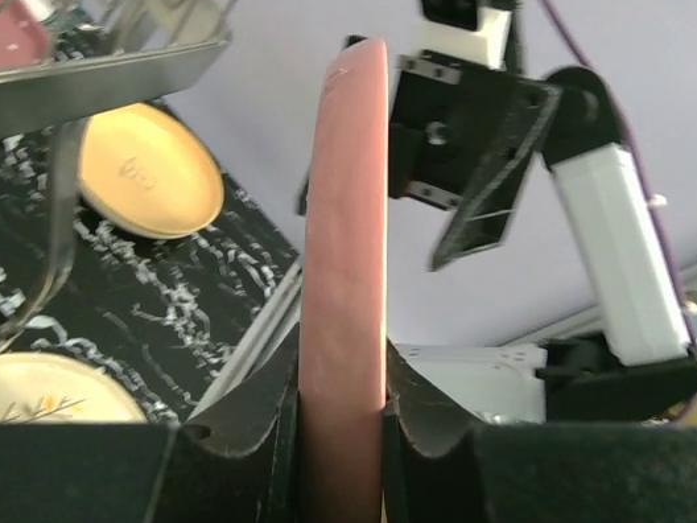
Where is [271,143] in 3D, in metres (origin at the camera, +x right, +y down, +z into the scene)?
(-0.117, -0.179, 0.784)

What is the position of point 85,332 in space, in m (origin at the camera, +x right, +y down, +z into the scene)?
(-0.260, 0.070, 0.505)

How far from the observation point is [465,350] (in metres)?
0.519

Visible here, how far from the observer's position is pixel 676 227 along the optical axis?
27.79 inches

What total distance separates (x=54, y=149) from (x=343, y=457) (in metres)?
0.289

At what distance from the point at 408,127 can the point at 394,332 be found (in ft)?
1.980

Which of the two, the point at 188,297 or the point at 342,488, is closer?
the point at 342,488

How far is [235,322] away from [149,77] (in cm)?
49.7

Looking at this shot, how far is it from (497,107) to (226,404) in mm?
284

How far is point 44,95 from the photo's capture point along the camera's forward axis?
15.0 centimetres

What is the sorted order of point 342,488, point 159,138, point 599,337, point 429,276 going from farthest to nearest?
1. point 429,276
2. point 159,138
3. point 599,337
4. point 342,488

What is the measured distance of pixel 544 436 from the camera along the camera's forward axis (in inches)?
1.34

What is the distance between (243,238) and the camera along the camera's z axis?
0.754 metres

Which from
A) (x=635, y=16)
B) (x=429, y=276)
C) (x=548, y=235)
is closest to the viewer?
(x=635, y=16)

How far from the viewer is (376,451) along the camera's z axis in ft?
0.291

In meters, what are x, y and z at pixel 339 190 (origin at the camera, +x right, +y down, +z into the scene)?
(-0.002, -0.014, 0.102)

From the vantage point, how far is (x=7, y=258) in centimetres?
48.1

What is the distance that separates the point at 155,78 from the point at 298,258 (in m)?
0.642

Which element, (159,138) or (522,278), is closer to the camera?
(159,138)

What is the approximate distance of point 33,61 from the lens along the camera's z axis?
53.3 cm

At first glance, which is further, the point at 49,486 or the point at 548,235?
the point at 548,235

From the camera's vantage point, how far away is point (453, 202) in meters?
0.357
